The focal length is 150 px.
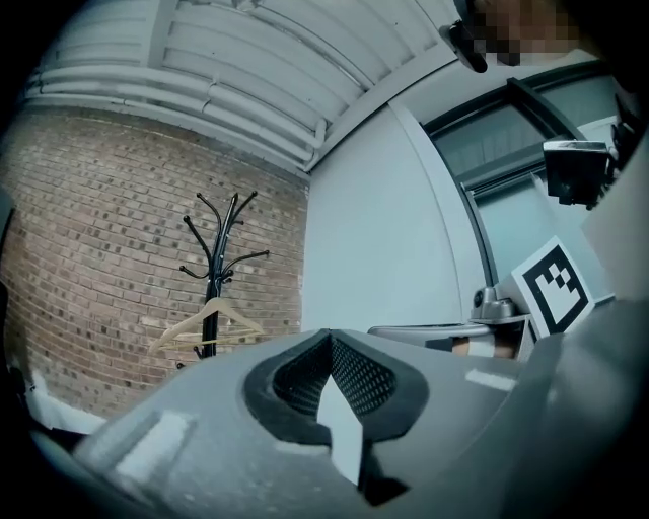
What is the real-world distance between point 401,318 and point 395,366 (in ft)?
2.057

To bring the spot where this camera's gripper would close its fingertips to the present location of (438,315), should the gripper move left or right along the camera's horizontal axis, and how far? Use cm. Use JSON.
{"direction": "right", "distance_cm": 40.4}

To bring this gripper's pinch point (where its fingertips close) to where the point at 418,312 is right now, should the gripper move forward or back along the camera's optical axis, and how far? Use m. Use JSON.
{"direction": "forward", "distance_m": 0.418}

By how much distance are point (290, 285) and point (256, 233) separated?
46.4 centimetres

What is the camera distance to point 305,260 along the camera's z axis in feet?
4.088

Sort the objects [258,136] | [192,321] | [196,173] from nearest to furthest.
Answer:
[192,321], [196,173], [258,136]

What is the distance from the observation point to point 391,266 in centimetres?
66.6

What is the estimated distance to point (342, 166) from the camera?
1144 millimetres

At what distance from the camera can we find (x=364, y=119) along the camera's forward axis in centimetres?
106.2

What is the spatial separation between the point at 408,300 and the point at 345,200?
2.500ft

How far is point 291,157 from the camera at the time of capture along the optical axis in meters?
1.220

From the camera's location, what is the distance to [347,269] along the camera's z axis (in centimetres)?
87.7

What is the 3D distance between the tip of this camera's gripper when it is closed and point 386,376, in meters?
0.059

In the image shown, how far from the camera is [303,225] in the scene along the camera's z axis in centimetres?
135.6

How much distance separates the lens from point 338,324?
2.726ft

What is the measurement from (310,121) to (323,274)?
4.741ft

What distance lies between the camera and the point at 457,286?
0.438 metres

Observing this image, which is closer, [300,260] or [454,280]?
[454,280]

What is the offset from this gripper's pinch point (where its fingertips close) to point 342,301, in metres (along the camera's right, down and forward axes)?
(0.087, 0.196, 0.739)

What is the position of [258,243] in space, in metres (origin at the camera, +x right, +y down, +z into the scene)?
(-0.487, -0.101, 1.051)

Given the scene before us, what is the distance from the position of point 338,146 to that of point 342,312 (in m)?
1.451

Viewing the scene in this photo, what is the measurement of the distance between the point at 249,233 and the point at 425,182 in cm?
110.5

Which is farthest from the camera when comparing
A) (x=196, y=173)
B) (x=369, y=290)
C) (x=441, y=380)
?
(x=196, y=173)

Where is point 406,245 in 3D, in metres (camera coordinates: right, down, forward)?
(0.356, -0.053, 0.631)

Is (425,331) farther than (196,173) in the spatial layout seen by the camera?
No

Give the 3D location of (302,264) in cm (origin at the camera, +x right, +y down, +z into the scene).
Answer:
(-19.0, 5.2, 125.6)

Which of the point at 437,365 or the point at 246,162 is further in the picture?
the point at 246,162
